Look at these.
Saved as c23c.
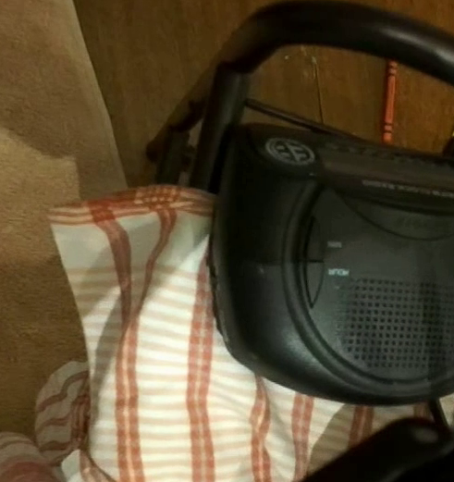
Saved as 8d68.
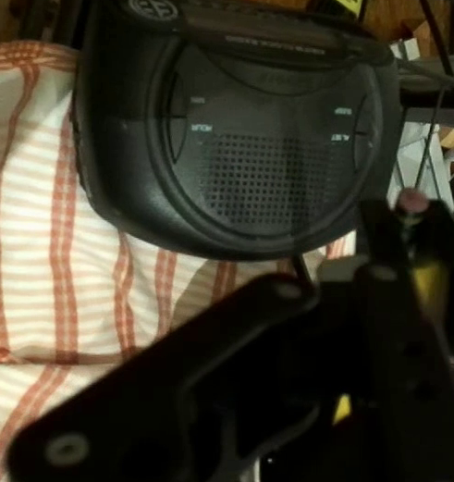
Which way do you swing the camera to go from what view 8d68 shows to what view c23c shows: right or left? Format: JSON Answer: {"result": "left"}
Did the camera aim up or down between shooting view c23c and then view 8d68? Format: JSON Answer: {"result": "down"}
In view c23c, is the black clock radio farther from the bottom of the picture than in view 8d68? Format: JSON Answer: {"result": "no"}
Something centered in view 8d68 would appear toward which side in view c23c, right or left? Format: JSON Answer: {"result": "right"}
